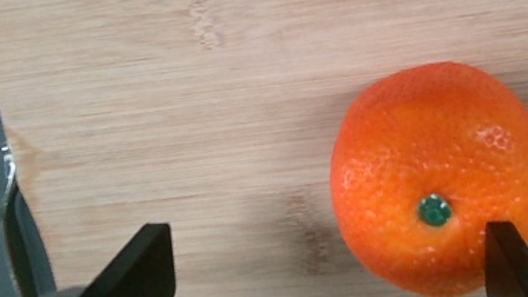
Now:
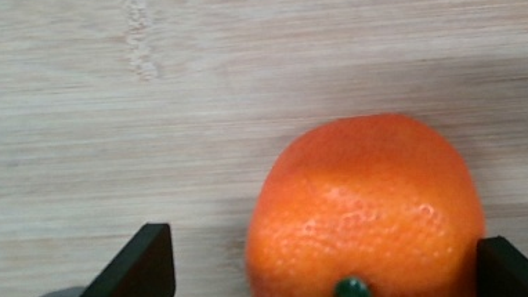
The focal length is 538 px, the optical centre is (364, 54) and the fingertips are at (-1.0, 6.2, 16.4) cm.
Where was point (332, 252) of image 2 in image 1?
[415, 171]
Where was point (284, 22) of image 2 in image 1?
out of view
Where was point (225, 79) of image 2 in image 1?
[281, 43]
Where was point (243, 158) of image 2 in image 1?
[300, 117]
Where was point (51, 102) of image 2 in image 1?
[123, 75]
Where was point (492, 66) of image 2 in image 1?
[526, 18]
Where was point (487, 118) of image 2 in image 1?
[523, 66]
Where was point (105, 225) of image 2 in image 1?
[174, 188]
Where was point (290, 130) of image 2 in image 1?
[342, 88]
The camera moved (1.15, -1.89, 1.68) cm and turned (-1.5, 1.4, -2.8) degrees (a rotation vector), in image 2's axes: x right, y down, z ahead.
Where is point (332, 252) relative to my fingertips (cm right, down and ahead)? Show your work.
In image 1: (415, 171)
Lens distortion: small
Without the rotation = (415, 171) rotated by (1.5, -1.4, 2.8) degrees = (396, 158)
Disparity in y = 158 - 252 = -94 px
Pixels from centre = 158 - 54 = 104 px
Depth = (focal length * move down - pixels from centre * move ahead) / disparity = (538 * (-1.89) - 104 * 1.68) / (-94) = (-1016.82 - 174.72) / (-94) = -1191.54 / (-94) = 12.7 cm
Right of the camera = (x - centre x) * depth / focal length = (332 - 364) * 12.7 / 538 = -0.8 cm
Down from the camera = (y - centre y) * depth / focal length = (252 - 54) * 12.7 / 538 = 4.7 cm
Offset = (right, down, depth) - fingertips = (-0.8, 4.7, 12.7) - (-1.0, 6.2, 16.4) = (0.2, -1.5, -3.7) cm
Is that point where the fingertips would close? maybe
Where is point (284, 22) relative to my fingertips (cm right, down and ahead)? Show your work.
In image 1: out of view, so can't triangulate
Depth by eye: about 17.6 cm
Right of the camera = (x - centre x) * depth / focal length = (284 - 364) * 17.6 / 538 = -2.6 cm
Down from the camera = (y - centre y) * depth / focal length = (22 - 54) * 17.6 / 538 = -1.0 cm
Offset = (right, down, depth) - fingertips = (-2.6, -1.0, 17.6) - (-1.0, 6.2, 16.4) = (-1.6, -7.2, 1.2) cm
Is that point where the fingertips would close? no
